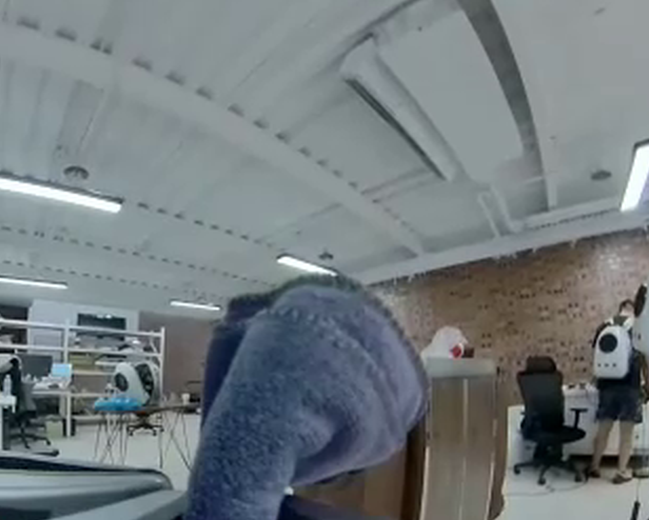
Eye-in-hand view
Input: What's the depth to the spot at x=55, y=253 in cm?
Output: approx. 368 centimetres
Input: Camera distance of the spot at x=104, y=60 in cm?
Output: approx. 153 centimetres
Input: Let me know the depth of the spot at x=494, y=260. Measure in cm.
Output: approx. 414 centimetres
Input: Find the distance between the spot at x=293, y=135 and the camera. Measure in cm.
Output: approx. 261 centimetres
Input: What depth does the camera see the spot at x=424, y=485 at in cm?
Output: approx. 99 centimetres
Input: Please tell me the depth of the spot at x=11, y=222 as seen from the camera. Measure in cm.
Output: approx. 280 centimetres
